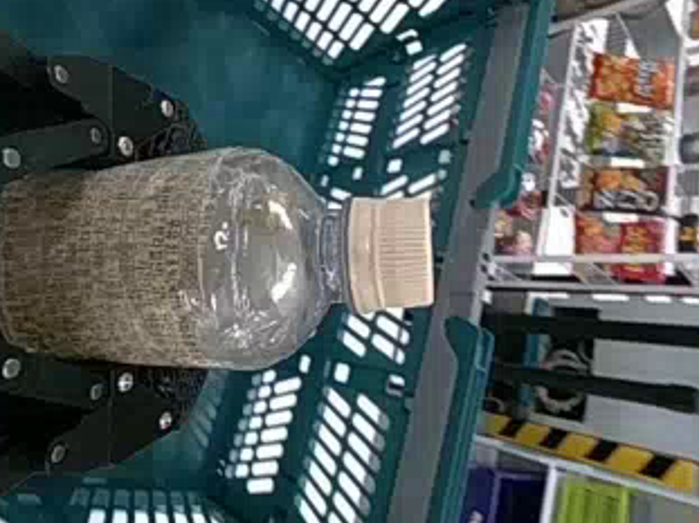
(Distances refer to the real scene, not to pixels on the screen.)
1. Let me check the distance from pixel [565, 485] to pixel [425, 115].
156.9 cm
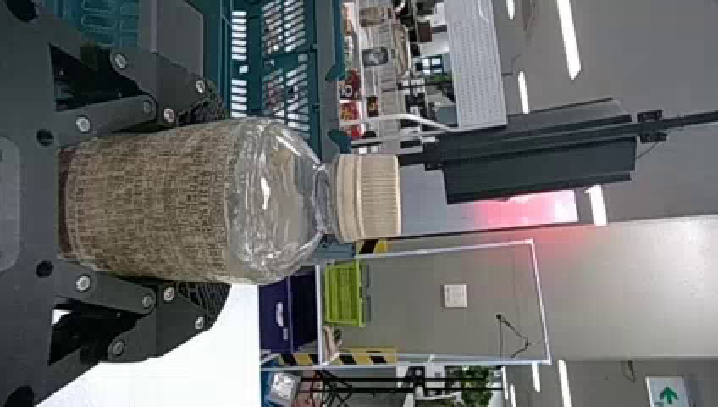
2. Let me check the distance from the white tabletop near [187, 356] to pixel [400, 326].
174.6 cm
